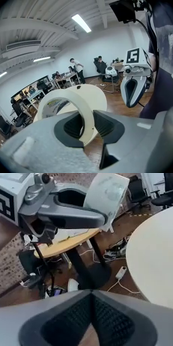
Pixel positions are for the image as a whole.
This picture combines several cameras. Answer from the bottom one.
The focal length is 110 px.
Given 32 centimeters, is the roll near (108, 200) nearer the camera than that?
Yes
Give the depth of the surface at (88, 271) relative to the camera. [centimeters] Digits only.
136.9
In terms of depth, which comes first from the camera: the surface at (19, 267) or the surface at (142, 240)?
surface at (142, 240)
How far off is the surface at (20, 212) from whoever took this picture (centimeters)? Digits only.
14.1
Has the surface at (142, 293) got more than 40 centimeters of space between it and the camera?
No
